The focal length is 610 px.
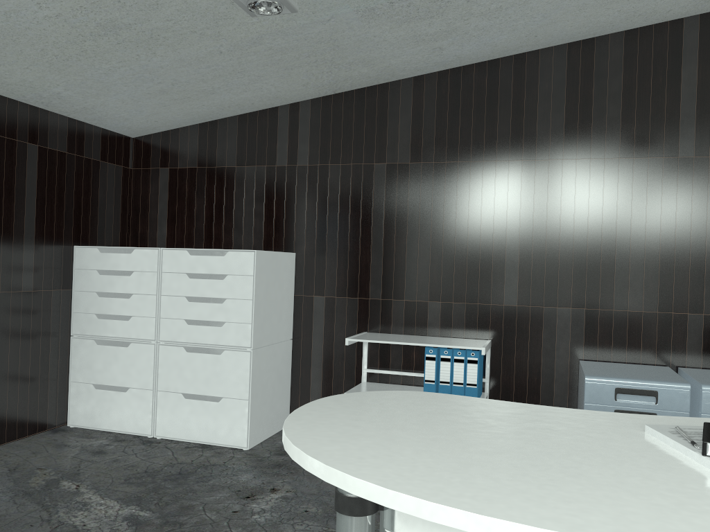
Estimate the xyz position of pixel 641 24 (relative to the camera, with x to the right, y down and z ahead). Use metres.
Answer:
(1.64, -1.38, 3.52)

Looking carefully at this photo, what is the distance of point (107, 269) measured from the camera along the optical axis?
12.7 ft

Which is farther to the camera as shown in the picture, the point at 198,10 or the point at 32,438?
the point at 32,438

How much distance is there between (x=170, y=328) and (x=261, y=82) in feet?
5.22

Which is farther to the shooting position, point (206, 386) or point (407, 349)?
point (407, 349)

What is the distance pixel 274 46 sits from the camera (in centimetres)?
324

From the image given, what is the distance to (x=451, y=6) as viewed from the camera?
9.91 ft

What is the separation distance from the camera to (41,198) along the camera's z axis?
373 centimetres

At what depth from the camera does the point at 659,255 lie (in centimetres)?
347

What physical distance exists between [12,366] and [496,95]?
3.30 metres

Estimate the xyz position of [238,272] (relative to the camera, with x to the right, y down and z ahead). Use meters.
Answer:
(-0.68, 0.04, 3.59)

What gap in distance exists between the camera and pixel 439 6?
3.01 meters

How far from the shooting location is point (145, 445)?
3.64 metres

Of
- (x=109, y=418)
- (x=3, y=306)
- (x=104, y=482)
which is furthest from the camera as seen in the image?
(x=109, y=418)

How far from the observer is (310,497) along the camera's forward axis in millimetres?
2913

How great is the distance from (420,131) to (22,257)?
2.52m

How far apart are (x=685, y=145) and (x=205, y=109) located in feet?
9.67

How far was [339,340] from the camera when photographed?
403cm

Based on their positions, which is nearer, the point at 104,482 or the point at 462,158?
the point at 104,482

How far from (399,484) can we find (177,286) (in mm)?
2936

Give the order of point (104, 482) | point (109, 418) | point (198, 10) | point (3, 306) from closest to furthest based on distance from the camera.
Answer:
point (198, 10) < point (104, 482) < point (3, 306) < point (109, 418)

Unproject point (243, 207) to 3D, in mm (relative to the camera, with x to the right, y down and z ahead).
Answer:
(-773, -405, 4247)

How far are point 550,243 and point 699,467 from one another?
2598mm
